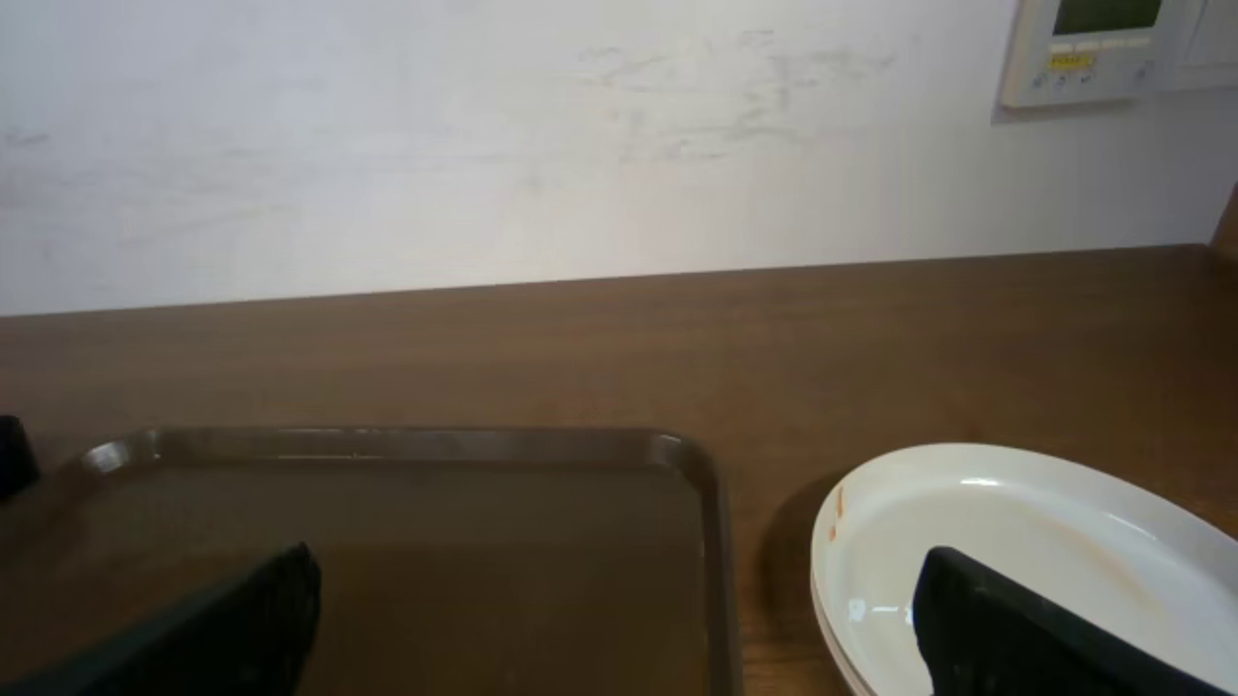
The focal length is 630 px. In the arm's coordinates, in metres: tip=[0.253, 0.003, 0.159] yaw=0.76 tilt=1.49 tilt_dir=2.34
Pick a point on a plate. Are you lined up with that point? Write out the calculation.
Plate: pixel (1103, 548)
Spot straight below the gripper: below the image
Error right in the image ~ 0.218 m
Error up in the image ~ 0.147 m
Image right, in the arm's axes = (cos(yaw), sin(yaw)) = (cos(0.76), sin(0.76)) = (0.725, 0.689)
Image up, in the arm's axes = (-sin(yaw), cos(yaw)) = (-0.689, 0.725)
Move = error right * image right + error up * image up = 0.218 * (0.725, 0.689) + 0.147 * (-0.689, 0.725) = (0.057, 0.257) m
Target = tip + move = (0.253, 0.003) + (0.057, 0.257) = (0.310, 0.260) m
Length of the move = sqrt(0.057**2 + 0.257**2) = 0.263 m
Lined up (within 0.02 m)? 0.263 >= 0.02, so no
